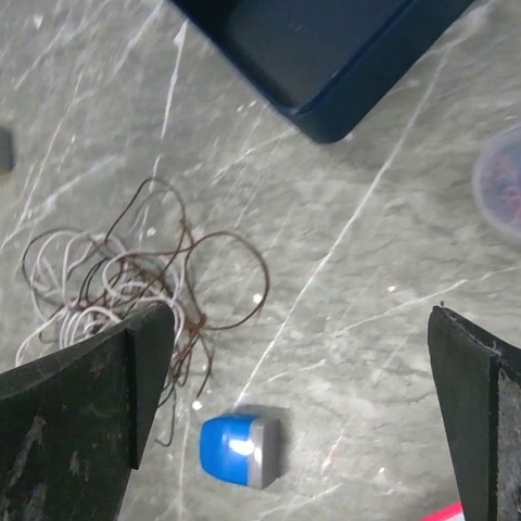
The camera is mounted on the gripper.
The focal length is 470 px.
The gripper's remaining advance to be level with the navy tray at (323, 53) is twenty-five centimetres.
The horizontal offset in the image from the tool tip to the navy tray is one centimetre to the right.
